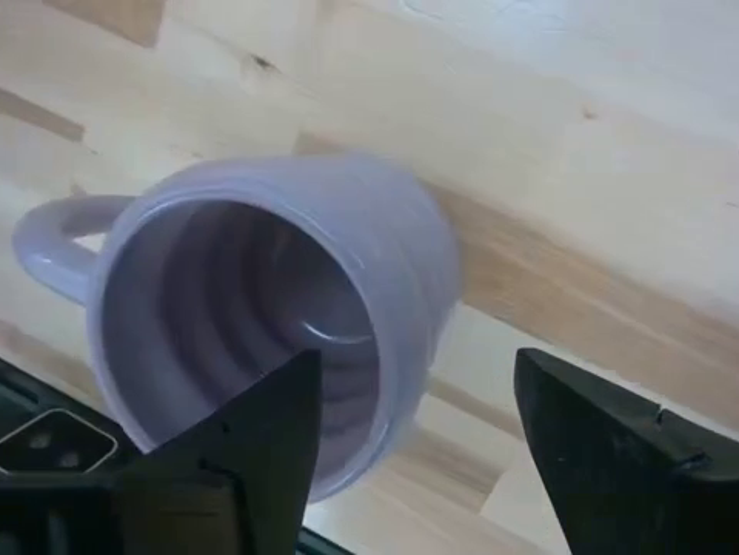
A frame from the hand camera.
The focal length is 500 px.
The move that takes the tool tip to the handle near (x=56, y=261), in its own frame, is 0.094 m left, 0.014 m up and 0.029 m forward.
Right now, the mug near (x=274, y=256) is 0.104 m from the gripper tips.
